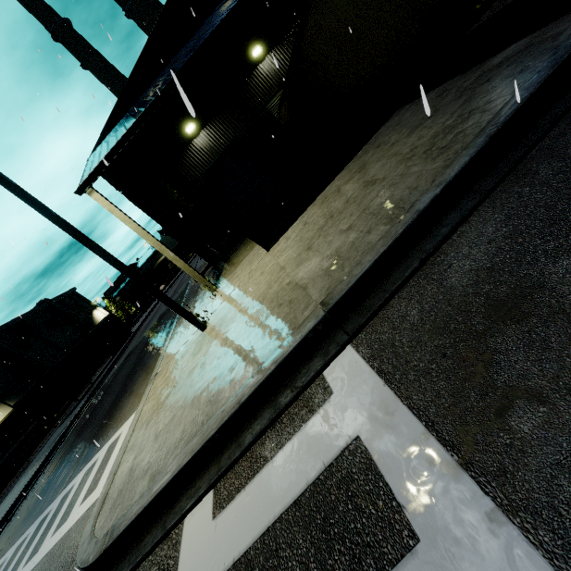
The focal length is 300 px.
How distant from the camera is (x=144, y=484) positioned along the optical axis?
436 cm

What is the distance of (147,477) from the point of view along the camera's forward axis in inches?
175

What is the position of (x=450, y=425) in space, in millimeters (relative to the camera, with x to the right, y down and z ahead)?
(1103, 937, 1980)

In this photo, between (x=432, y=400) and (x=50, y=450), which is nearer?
(x=432, y=400)

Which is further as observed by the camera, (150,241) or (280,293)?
(150,241)

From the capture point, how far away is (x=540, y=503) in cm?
143

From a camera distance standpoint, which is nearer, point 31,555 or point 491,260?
point 491,260

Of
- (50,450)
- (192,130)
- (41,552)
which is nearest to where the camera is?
(41,552)

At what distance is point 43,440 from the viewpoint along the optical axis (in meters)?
28.5

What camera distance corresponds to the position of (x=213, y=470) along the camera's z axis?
11.9 ft

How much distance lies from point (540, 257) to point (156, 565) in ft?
16.1

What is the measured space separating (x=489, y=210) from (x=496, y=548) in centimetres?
288

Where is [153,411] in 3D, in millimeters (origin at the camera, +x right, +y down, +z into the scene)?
(-2944, 2802, 6620)

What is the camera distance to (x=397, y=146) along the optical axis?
6088 millimetres

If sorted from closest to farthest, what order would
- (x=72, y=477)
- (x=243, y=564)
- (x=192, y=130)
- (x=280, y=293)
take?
(x=243, y=564) < (x=280, y=293) < (x=72, y=477) < (x=192, y=130)

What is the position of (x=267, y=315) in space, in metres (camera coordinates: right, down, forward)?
(-0.31, 0.52, 5.21)

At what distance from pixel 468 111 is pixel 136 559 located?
7.62 m

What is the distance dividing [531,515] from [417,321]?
5.22 feet

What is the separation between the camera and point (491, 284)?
247cm

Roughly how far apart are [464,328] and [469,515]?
128 cm

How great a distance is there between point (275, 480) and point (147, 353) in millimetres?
14959

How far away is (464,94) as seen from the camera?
17.0 feet

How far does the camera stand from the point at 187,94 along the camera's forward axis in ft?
48.0
